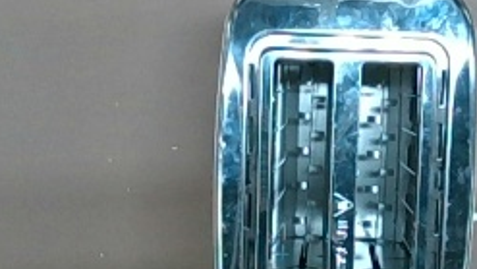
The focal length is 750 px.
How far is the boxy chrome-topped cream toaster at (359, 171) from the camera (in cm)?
44.6
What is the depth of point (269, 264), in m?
0.459
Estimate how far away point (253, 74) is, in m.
0.443
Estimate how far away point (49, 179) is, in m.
0.628
